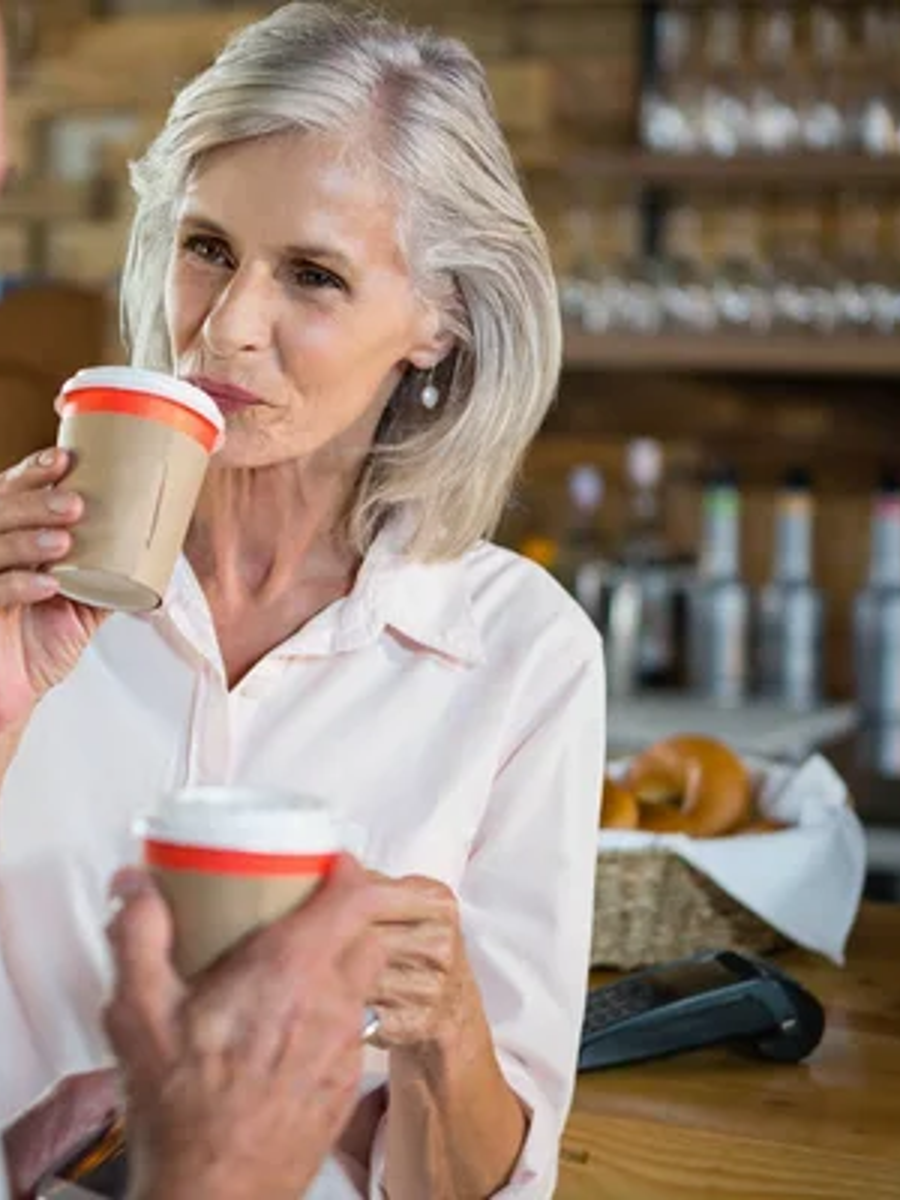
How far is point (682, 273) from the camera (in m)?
4.418
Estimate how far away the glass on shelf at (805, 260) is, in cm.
433.2
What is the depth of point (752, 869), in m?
2.090
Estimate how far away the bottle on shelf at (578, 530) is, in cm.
465.6
